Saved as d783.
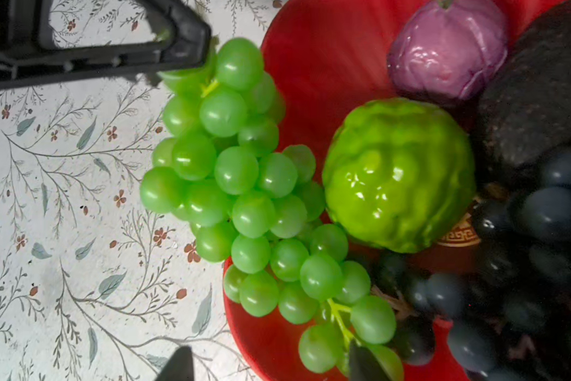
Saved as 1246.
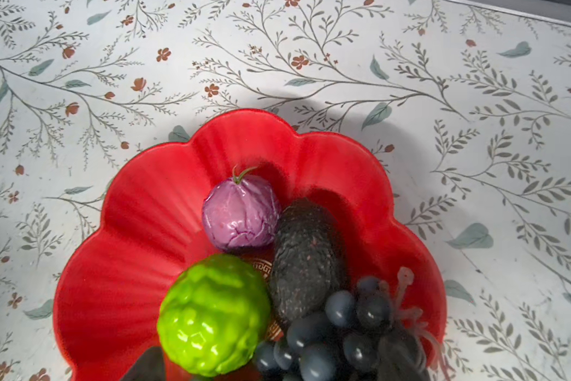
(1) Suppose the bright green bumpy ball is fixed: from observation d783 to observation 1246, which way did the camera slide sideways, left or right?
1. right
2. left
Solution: 1. right
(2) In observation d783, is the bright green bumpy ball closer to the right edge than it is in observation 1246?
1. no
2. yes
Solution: 2. yes
